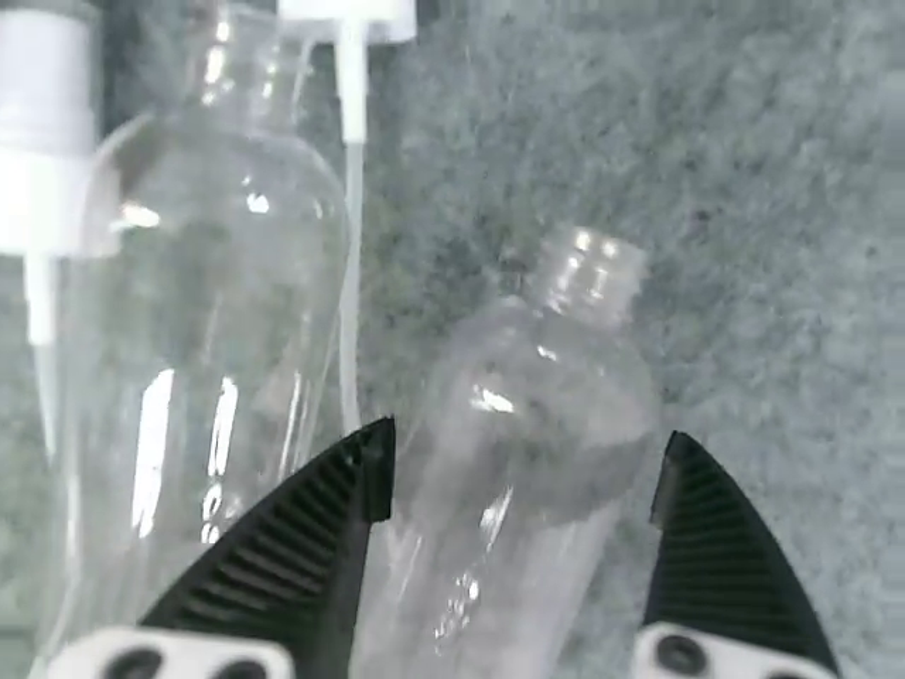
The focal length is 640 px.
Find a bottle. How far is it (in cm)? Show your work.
Position in the image: (529, 442)
Endpoints: (415, 428), (619, 512)
Apparent size = √((619 - 415)² + (512 - 428)²) = 221 px
Real size ≈ 5.2 cm
Distance from the camera = focal length · real size / apparent size = 640 · 5.2 / 221 = 15.1 cm
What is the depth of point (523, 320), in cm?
13.4
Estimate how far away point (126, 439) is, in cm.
13.3
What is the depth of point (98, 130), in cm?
11.7
